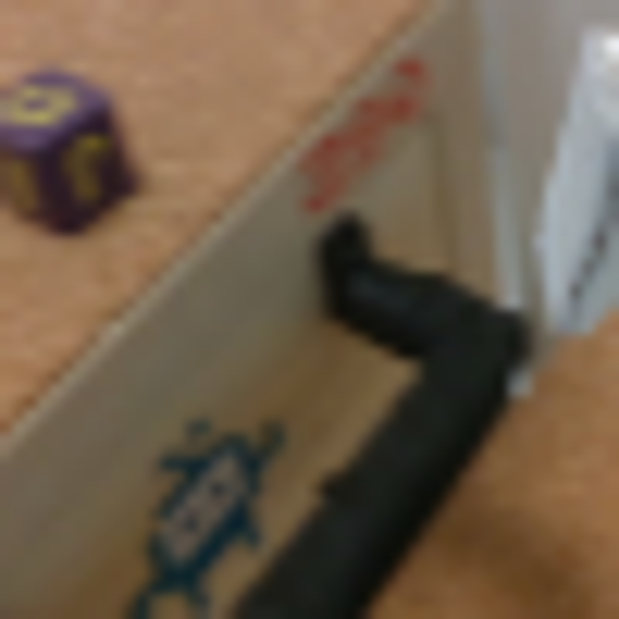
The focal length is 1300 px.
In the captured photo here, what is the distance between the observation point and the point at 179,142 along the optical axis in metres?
0.439

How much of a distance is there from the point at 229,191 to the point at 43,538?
0.122m

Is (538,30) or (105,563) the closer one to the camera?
(105,563)

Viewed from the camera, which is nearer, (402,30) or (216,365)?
(216,365)

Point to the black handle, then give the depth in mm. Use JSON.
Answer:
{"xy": [340, 575], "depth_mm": 391}

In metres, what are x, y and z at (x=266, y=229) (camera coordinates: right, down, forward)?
(-0.014, -0.027, 0.434)

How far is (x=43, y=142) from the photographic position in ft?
1.274

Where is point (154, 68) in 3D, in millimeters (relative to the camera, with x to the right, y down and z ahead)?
(-57, -89, 474)

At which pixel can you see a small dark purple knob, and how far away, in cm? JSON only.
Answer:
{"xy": [55, 142], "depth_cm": 39.0}

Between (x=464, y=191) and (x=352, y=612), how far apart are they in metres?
0.214

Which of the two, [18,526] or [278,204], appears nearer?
[18,526]

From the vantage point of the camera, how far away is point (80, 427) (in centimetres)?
38.5

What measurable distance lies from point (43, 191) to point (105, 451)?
0.269ft

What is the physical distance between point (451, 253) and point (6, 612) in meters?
0.252

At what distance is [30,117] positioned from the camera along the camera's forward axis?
1.302 feet

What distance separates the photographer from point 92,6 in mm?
513

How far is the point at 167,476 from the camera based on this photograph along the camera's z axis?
43.2 centimetres

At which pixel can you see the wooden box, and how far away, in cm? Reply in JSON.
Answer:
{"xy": [204, 389], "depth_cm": 43.4}

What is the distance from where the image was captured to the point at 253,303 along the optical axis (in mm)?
441

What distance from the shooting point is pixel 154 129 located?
446mm
